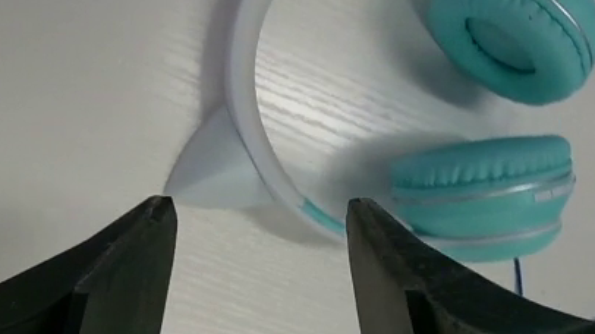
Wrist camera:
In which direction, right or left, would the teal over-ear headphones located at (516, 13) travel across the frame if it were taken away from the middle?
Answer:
right
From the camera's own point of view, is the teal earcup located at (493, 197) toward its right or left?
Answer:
right
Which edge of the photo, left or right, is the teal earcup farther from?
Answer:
left
